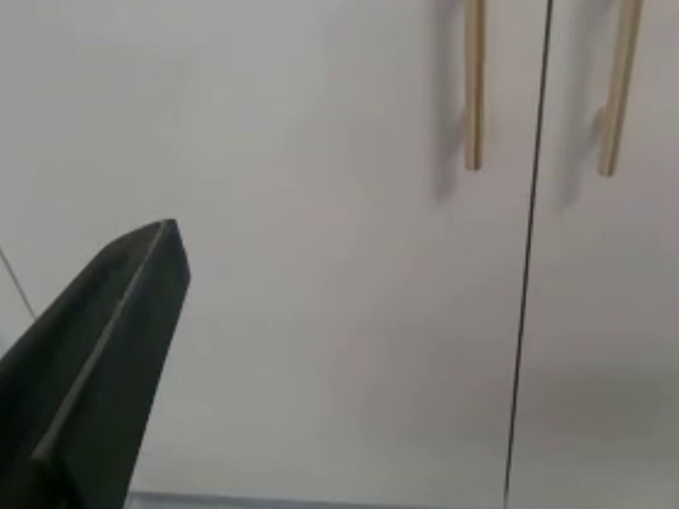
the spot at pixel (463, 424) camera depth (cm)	66.9
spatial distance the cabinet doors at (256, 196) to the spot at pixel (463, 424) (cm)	28.3
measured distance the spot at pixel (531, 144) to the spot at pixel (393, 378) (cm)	24.7
